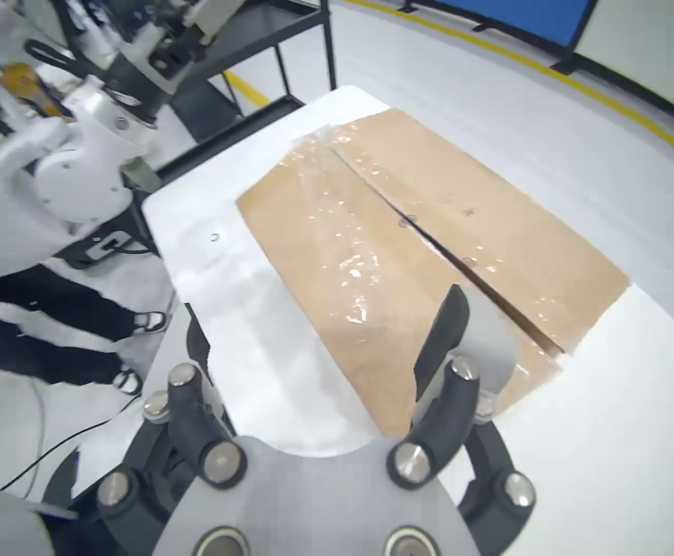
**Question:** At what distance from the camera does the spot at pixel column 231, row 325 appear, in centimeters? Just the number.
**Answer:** 39.5

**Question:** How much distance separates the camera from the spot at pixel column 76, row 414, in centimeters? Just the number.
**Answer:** 104.9

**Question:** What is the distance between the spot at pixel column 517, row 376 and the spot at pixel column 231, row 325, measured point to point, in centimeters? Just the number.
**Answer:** 36.1

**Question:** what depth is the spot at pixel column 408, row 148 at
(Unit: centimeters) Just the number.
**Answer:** 27.6

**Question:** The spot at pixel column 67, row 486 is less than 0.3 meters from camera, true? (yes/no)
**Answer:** no

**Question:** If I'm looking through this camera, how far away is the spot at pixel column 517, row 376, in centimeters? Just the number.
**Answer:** 16.0

